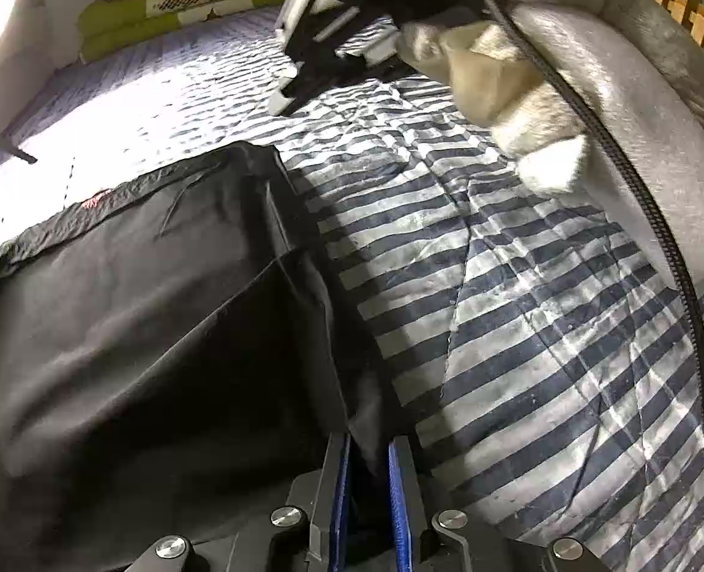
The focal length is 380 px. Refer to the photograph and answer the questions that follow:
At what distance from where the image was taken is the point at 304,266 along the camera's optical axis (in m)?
0.166

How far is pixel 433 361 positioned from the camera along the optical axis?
5.25 inches

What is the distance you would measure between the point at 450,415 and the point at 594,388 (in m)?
0.060

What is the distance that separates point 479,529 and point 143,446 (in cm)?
12.8

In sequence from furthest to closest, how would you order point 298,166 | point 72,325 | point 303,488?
point 298,166, point 72,325, point 303,488

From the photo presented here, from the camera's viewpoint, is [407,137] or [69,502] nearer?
[69,502]

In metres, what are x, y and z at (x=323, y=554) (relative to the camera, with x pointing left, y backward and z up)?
(0.007, -0.061, -0.054)

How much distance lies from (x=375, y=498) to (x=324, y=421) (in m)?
0.034

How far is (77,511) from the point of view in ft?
0.346

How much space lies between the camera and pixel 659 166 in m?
0.074

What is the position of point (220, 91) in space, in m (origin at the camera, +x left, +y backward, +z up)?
(0.142, -0.349, 0.216)

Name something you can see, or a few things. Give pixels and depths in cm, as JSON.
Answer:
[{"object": "striped quilt", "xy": [551, 369], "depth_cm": 12.5}]

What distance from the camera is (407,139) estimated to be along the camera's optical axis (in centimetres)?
23.9

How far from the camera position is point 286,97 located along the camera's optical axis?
0.167 m

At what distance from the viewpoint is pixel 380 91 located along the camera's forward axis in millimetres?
292

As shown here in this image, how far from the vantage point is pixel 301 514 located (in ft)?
0.234

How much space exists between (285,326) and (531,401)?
9.9cm
